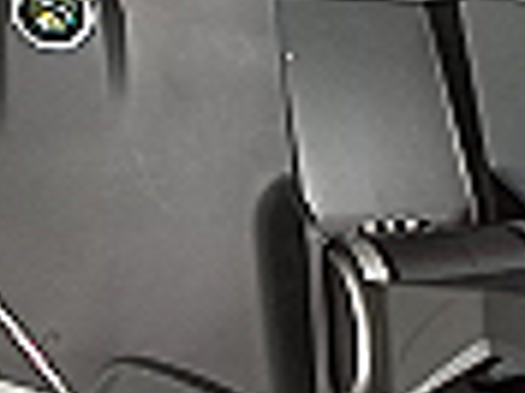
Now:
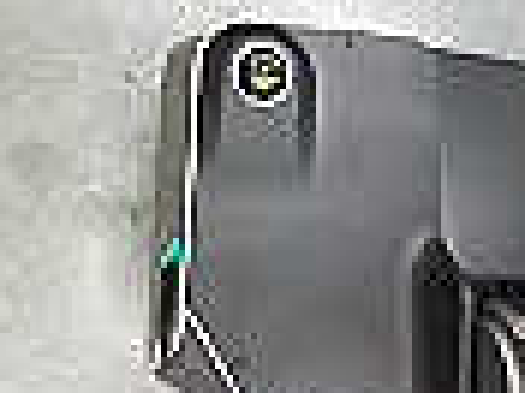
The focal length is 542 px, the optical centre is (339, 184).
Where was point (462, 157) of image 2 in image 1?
[319, 95]
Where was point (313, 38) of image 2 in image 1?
out of view
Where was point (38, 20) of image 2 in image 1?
out of view
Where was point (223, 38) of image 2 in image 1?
out of view
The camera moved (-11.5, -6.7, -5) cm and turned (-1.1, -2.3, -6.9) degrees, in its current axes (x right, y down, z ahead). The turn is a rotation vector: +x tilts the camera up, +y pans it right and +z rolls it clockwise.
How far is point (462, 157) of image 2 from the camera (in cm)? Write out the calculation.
Same point in image 1: (319, 95)
Lens distortion: small
Corrected for the turn = (319, 95) rotated by (1.1, 2.3, 6.9) degrees = (352, 84)
Shift in x = 352 - 462 = -110 px
Pixels from centre = 352 - 339 = 13 px
Depth = (focal length * move right - pixels from centre * move ahead) / shift = (542 * (-11.5) - 13 * (-5)) / (-110) = (-6233 - (-65)) / (-110) = -6168 / (-110) = 56.1 cm
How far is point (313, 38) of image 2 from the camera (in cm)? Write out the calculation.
Same point in image 1: out of view, so can't triangulate
Depth by eye ≈ 49.0 cm
